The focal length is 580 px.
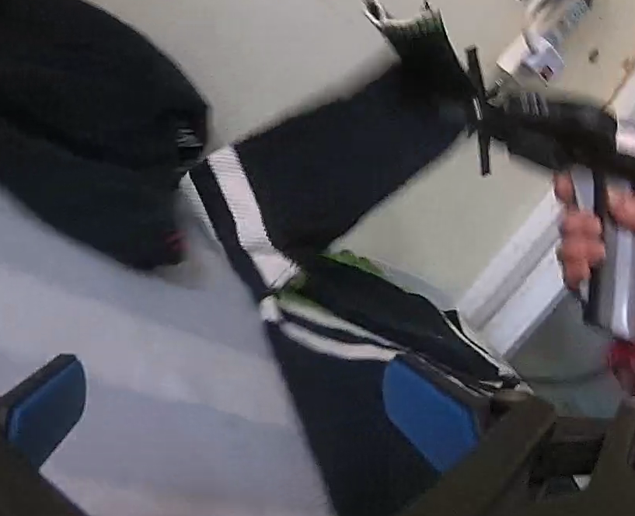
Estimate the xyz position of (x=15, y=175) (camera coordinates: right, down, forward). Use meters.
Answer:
(-0.187, -0.051, 0.323)

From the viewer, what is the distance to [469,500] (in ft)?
0.229

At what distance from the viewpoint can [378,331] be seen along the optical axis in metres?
0.520

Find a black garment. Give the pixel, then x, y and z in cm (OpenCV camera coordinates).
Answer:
(42,114), at (-20.1, -10.6, 38.2)

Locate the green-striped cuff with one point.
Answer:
[414, 36]

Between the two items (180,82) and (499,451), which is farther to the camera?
(180,82)

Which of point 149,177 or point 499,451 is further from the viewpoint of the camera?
point 149,177

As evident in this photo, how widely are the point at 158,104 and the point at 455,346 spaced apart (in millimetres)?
388

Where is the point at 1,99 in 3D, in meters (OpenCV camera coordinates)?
(-0.217, -0.109, 0.346)

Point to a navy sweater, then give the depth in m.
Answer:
(345,441), 0.349 m

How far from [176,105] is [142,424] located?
0.330 meters

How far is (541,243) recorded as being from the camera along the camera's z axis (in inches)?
36.06

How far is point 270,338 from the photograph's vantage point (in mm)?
397

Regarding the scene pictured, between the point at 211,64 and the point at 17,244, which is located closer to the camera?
the point at 17,244

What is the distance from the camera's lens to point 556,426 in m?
0.092

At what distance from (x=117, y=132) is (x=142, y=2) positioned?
0.506 ft

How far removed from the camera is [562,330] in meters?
0.855

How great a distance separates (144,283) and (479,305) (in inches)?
28.19

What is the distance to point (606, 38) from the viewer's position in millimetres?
785

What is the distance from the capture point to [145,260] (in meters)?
0.354
